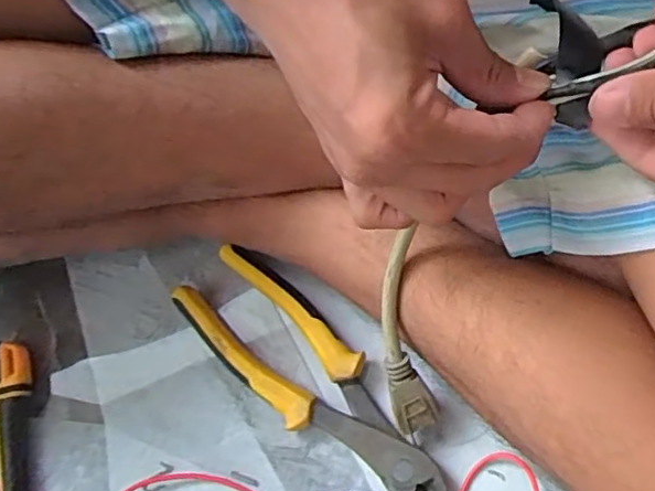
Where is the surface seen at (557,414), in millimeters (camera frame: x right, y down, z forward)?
(103, 76, 271)

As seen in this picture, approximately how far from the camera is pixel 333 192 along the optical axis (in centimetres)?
37.1

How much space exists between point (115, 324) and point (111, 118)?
0.152 meters

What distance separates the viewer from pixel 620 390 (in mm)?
261

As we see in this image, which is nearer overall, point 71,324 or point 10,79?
point 10,79

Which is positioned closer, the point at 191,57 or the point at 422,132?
the point at 422,132

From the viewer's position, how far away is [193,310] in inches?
15.88

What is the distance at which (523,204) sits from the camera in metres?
0.318

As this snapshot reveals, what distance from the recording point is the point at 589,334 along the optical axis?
275 millimetres

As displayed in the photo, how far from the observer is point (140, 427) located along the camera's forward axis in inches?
15.83

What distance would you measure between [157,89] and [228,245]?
0.357 ft

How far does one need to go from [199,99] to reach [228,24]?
0.049 meters

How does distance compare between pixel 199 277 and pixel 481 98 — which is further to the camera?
pixel 199 277

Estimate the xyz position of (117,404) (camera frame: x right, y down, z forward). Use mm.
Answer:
(-118, 94, 410)

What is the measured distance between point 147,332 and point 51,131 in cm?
14.9

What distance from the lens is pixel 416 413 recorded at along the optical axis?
1.148ft

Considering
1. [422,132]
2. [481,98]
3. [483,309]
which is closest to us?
[422,132]

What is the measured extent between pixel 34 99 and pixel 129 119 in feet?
0.123

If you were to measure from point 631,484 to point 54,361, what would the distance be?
0.338 metres

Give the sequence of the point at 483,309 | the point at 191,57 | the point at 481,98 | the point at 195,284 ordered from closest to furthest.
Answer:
the point at 481,98 → the point at 483,309 → the point at 191,57 → the point at 195,284

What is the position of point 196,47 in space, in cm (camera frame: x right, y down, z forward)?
(-6.3, -10.1, 35.3)

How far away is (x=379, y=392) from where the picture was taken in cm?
38.1

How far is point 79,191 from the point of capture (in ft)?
1.126
